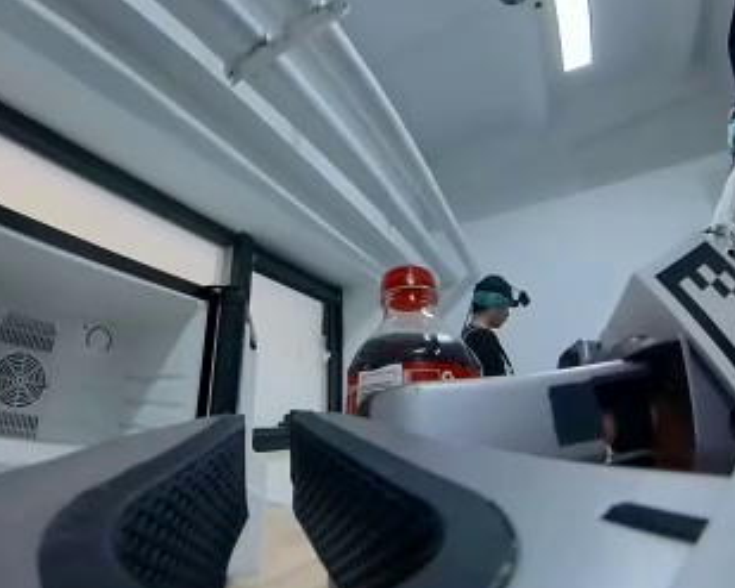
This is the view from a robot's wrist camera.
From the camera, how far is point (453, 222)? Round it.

approximately 2.1 m

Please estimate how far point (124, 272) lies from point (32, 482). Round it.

approximately 0.4 m

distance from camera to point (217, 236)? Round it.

approximately 1.4 m

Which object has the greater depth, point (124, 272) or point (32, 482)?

point (124, 272)

